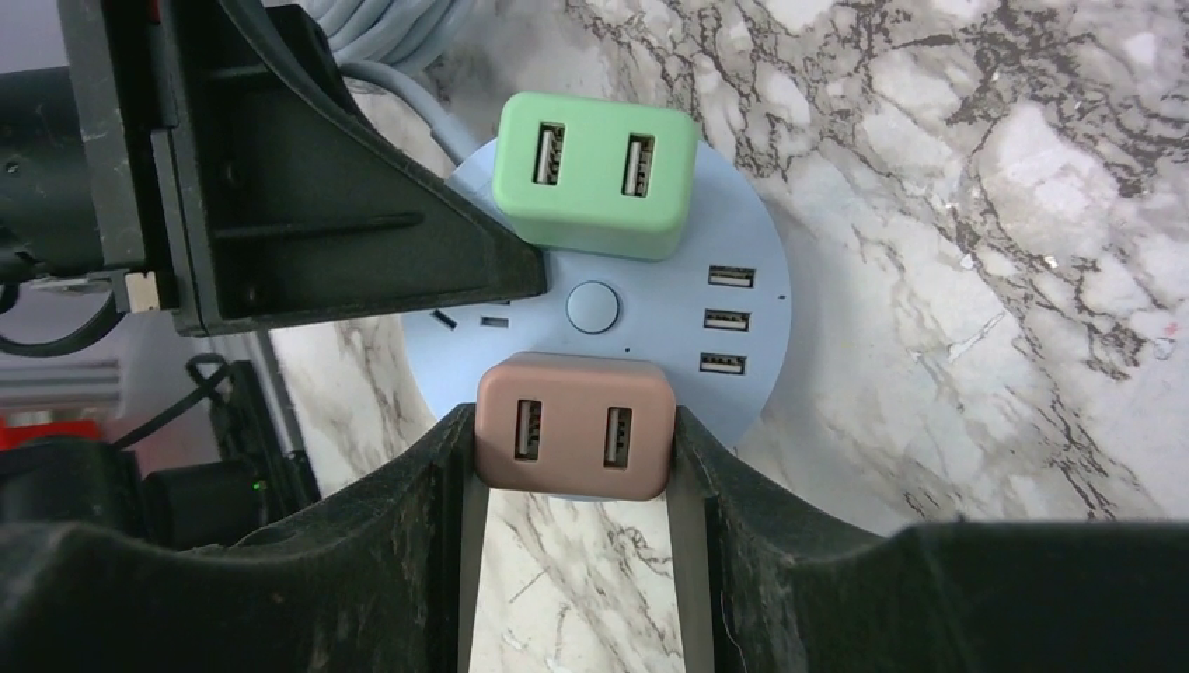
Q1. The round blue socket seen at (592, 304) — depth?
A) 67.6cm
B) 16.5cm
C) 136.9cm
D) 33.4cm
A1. B)

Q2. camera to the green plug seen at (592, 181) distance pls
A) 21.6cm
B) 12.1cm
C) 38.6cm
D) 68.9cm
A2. B)

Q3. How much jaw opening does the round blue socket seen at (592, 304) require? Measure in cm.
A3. 1.4cm

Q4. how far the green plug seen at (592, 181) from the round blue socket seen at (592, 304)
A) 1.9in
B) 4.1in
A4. A)

